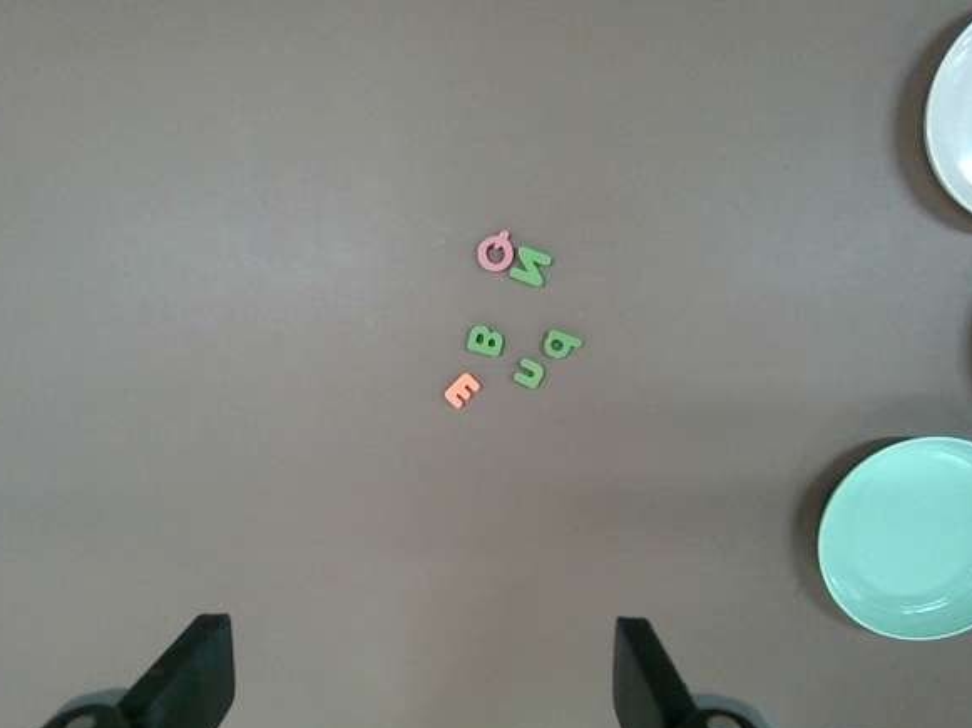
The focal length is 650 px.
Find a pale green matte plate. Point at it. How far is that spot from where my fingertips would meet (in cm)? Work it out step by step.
Where the fingertips would meet: pixel (423, 653), depth ≈ 16.4 cm
Pale green matte plate: pixel (905, 531), depth ≈ 62.5 cm
Ahead = object depth - fingertip depth = 62.5 - 16.4 = 46.1 cm
Right of the fingertips ≈ 44.0 cm
Down from the fingertips ≈ 5.7 cm
Distance = √(ahead² + right² + down²) = √(46.1² + 44.0² + 5.7²) = 64.0 cm
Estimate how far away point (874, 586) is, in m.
0.63
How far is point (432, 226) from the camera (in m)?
0.61
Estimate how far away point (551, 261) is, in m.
0.60
